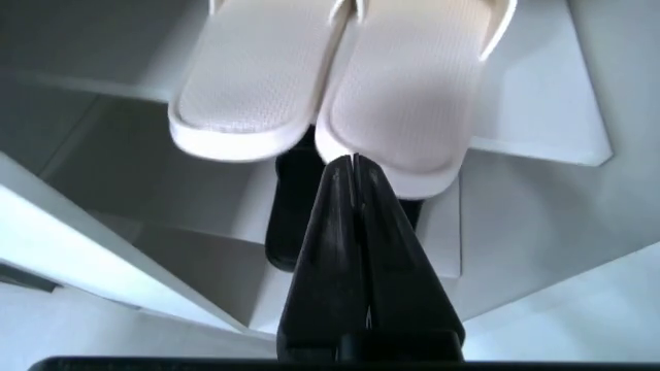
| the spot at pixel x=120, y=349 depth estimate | 0.676 metres |
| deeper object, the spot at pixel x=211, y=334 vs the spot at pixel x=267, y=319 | the spot at pixel x=211, y=334 |
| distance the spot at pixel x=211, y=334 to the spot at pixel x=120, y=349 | 0.188 metres |
